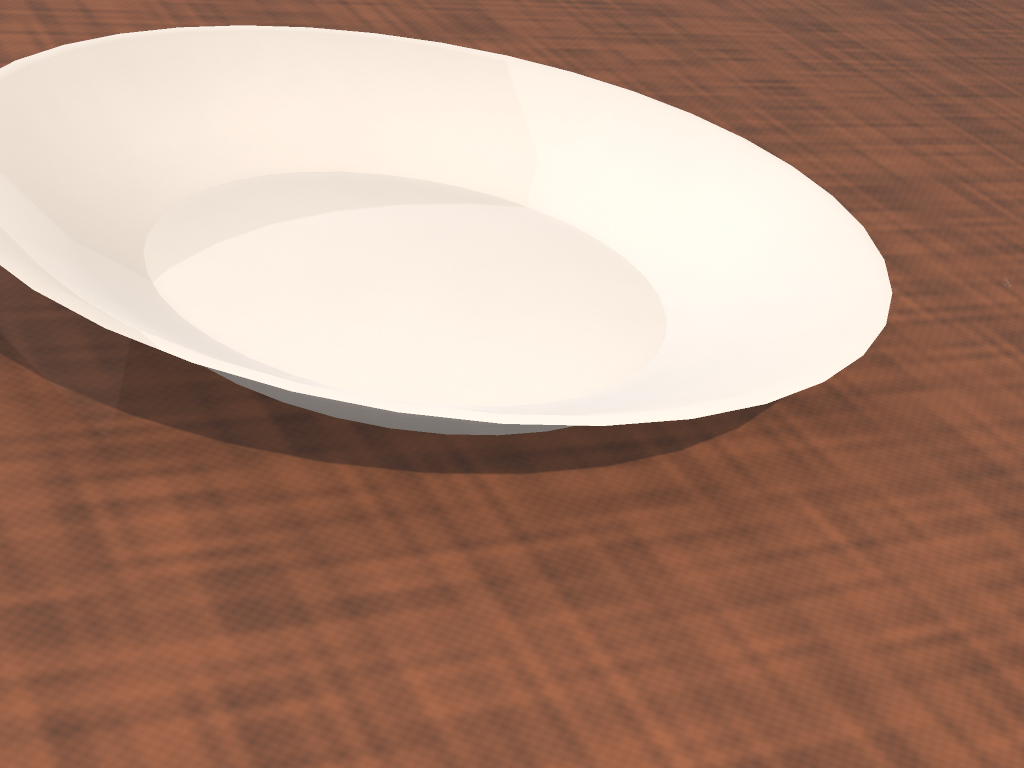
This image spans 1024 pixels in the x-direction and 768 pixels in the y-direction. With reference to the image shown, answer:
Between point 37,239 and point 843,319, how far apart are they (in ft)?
0.475

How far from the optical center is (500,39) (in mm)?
518

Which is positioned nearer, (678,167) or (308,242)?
(308,242)

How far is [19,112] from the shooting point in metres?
0.355

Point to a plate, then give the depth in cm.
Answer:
[424, 230], 37.8 cm

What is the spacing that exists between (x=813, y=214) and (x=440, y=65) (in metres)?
0.099

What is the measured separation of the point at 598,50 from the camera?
0.525m

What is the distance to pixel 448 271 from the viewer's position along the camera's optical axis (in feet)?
1.187

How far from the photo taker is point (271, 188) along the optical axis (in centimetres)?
38.3

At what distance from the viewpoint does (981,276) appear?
0.421m

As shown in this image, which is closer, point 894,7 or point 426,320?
point 426,320

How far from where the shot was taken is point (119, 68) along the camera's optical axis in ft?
1.265

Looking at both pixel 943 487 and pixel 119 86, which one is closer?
pixel 943 487

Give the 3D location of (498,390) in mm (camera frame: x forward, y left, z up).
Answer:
(321, 2, -1)

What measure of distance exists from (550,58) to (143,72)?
153 mm

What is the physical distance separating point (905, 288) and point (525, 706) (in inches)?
7.49

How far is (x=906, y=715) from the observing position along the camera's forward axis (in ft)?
0.863

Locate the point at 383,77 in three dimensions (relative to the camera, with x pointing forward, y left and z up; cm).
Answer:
(41.7, 2.9, 7.0)
